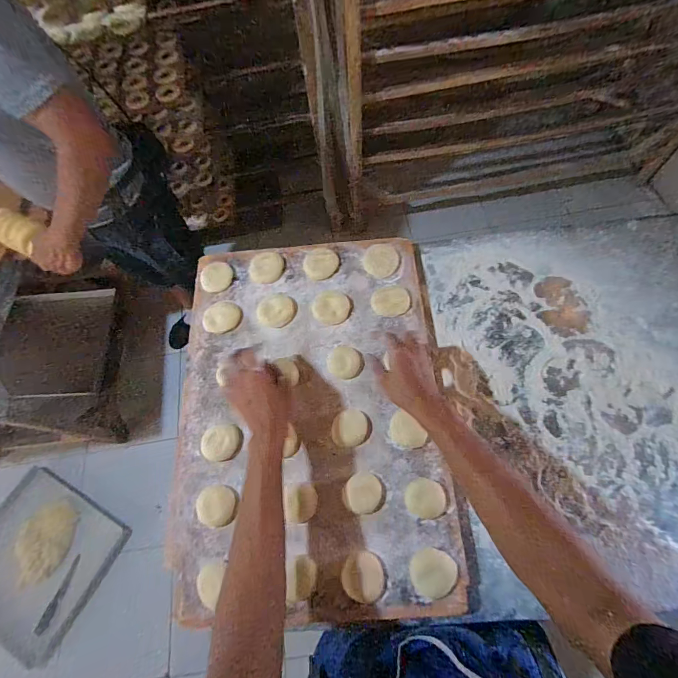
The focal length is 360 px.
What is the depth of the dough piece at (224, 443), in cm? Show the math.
Edge pixels: (200, 443), (242, 443)
True size ≈ 6.7 cm
Size in pixels = 242 - 200 = 42 px
Distance from the camera = focal length × true size / size in pixels = 360 × 6.7 / 42 = 57.4 cm
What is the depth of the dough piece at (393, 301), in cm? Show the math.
Edge pixels: (370, 301), (411, 301)
True size ≈ 7.5 cm
Size in pixels = 411 - 370 = 41 px
Distance from the camera = focal length × true size / size in pixels = 360 × 7.5 / 41 = 65.9 cm
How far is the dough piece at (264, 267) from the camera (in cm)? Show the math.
Edge pixels: (248, 268), (285, 268)
True size ≈ 7.0 cm
Size in pixels = 285 - 248 = 37 px
Distance from the camera = focal length × true size / size in pixels = 360 × 7.0 / 37 = 68.1 cm
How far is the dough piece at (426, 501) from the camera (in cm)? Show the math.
Edge pixels: (404, 499), (447, 499)
True size ≈ 6.3 cm
Size in pixels = 447 - 404 = 43 px
Distance from the camera = focal length × true size / size in pixels = 360 × 6.3 / 43 = 52.7 cm
